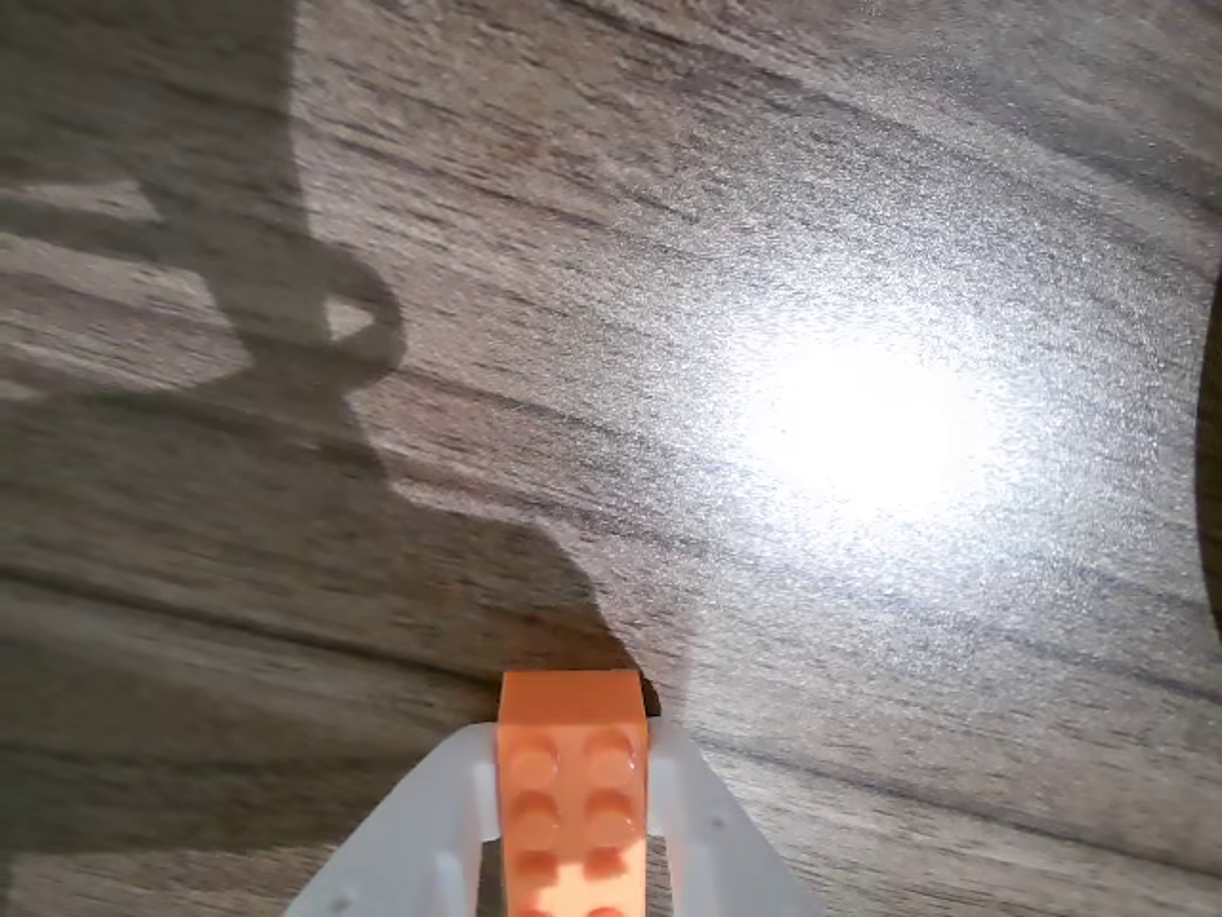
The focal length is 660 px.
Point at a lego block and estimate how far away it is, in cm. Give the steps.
Location: (569, 726)
Endpoints: (499, 793), (644, 793)
Apparent span = 644 - 499 = 145 px
Actual span ≈ 2.0 cm
Distance = focal length * actual span / apparent span = 660 * 2.0 / 145 = 9.1 cm
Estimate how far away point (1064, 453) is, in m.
0.096
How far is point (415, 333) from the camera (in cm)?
8.8
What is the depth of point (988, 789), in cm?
10.9
